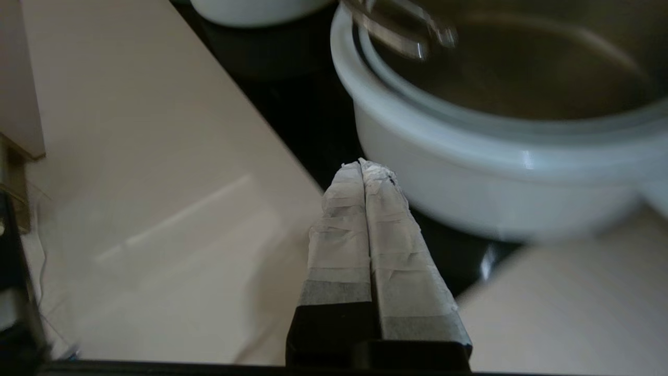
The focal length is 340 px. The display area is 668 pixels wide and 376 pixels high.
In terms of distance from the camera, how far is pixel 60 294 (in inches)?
12.73

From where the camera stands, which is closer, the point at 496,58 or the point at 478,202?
the point at 478,202

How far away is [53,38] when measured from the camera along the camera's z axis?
61.3 centimetres

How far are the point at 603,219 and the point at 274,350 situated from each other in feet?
1.004

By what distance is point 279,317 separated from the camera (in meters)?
0.279

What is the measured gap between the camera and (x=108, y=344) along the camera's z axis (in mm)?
291

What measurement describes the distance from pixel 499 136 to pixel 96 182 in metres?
0.435

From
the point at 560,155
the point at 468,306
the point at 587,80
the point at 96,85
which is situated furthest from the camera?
the point at 96,85

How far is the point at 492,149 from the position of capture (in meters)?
0.224

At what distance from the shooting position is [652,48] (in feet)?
1.088

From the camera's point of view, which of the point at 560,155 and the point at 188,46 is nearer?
the point at 560,155

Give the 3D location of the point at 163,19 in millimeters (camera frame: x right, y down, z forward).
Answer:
(-314, -312, 615)

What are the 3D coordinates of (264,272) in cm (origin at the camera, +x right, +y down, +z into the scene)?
(-6.3, 7.5, 30.5)

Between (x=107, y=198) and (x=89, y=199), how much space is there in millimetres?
22

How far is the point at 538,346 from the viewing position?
24.9 cm

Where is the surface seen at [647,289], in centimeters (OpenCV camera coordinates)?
(25.4, 8.1, 26.9)

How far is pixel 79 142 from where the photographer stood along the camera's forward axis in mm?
446

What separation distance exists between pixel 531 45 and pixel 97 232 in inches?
21.37

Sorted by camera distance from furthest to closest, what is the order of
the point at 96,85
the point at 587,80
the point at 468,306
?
the point at 96,85
the point at 587,80
the point at 468,306

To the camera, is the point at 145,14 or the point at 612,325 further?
the point at 145,14

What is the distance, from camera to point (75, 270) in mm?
336

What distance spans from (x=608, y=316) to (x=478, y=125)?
185 mm

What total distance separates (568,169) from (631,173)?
4.2 centimetres
